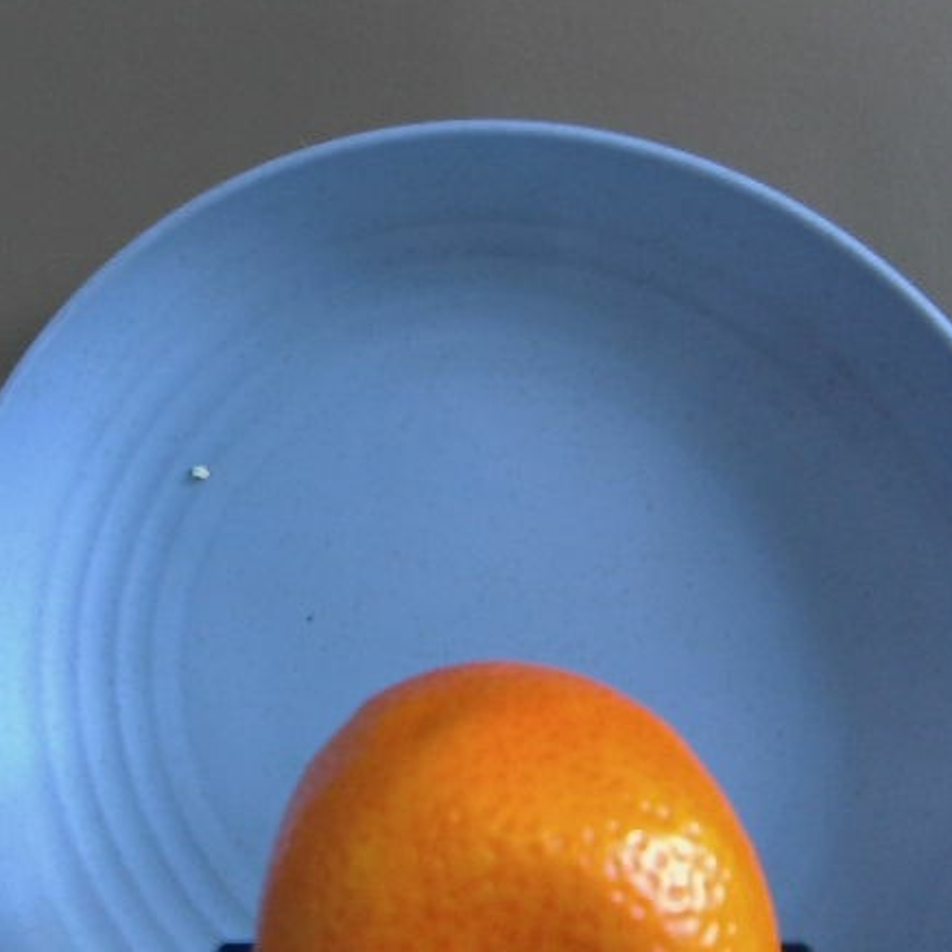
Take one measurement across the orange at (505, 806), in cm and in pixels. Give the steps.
True span ≈ 5.6 cm
Endpoints: (291, 806), (730, 806)
Span in the image = 730 - 291 = 439 px
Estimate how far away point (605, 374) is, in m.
0.211
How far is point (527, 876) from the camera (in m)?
0.112
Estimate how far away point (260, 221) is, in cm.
19.9
